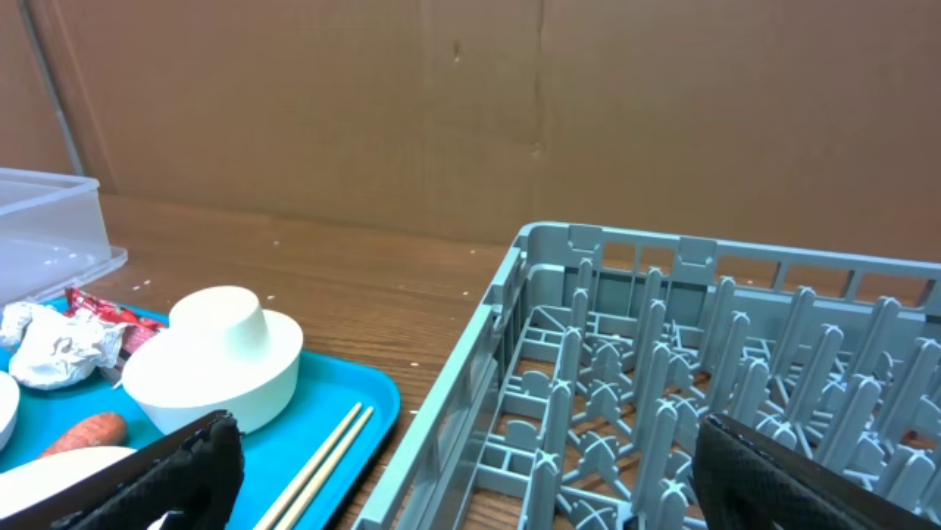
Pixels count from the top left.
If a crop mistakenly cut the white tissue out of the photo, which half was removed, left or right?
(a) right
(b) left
(b)
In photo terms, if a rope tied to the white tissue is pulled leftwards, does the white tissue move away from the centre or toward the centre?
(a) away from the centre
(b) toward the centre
(a)
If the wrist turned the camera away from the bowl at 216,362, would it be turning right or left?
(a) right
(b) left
(a)
